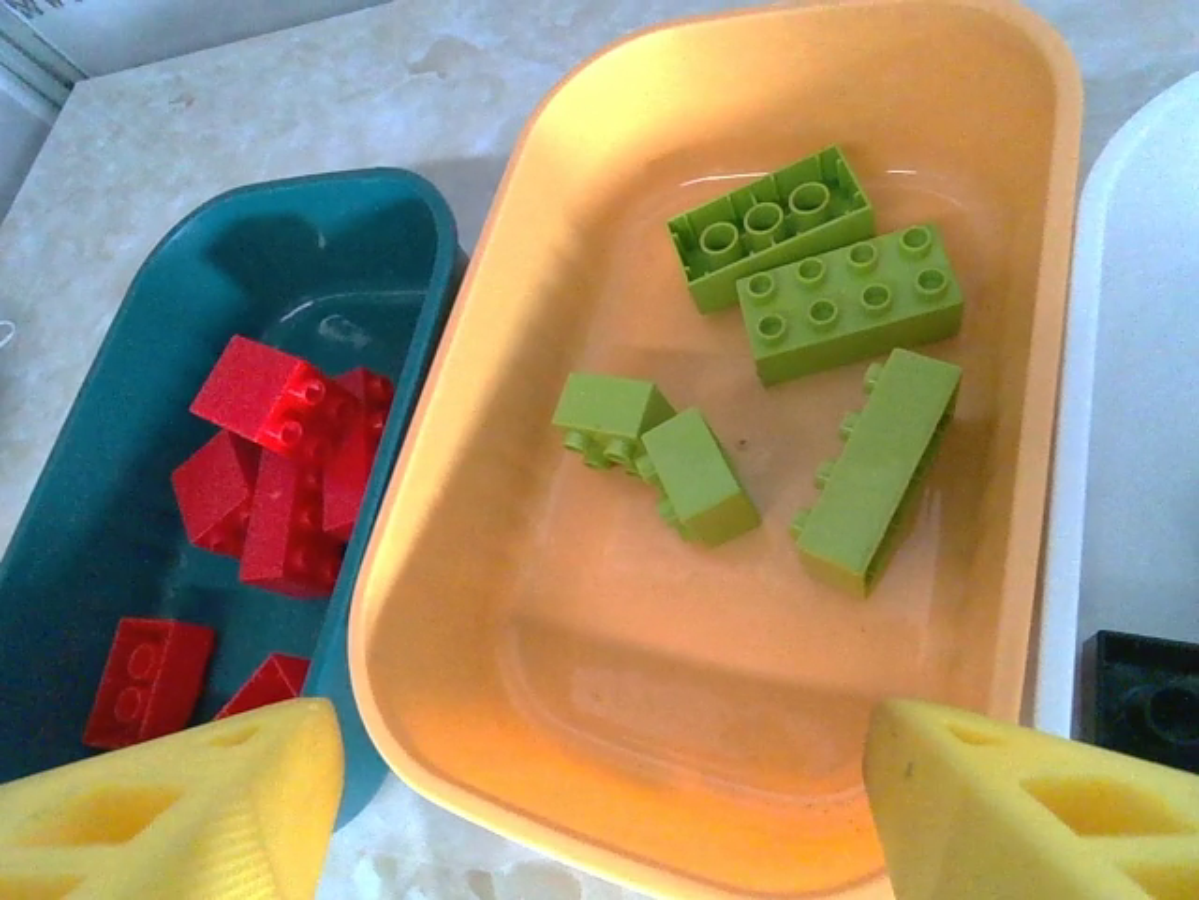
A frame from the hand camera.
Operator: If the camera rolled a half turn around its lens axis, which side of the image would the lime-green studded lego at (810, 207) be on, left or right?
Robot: left
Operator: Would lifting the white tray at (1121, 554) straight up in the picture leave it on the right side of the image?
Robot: yes
